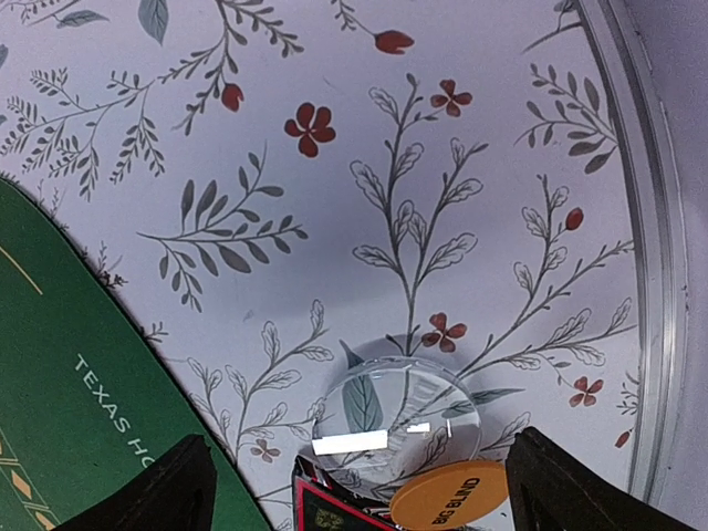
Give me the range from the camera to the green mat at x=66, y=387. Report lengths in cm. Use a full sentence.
The distance from the camera to the green mat at x=66, y=387 is 14.8 centimeters.

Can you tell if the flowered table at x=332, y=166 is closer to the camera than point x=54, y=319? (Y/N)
Y

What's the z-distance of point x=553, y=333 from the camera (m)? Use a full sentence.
Seen from the camera, point x=553, y=333 lies at a depth of 0.115 meters.

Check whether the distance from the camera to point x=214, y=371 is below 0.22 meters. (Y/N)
Y

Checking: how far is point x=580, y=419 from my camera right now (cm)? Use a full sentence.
Relative to the camera, point x=580, y=419 sits at a depth of 11.9 centimeters.

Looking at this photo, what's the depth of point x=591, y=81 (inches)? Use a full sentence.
Point x=591, y=81 lies at roughly 3.9 inches from the camera.

